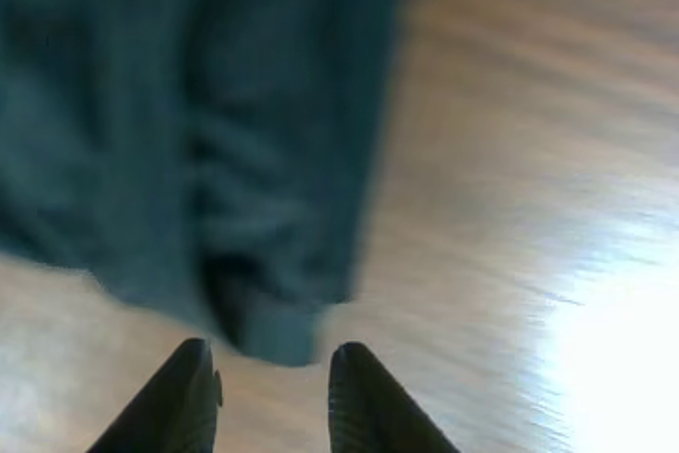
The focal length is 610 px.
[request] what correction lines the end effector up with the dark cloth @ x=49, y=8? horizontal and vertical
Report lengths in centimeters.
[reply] Needs 7.8 centimeters left and 2.9 centimeters up to point at the dark cloth.
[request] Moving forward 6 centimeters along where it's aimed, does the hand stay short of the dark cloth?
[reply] yes
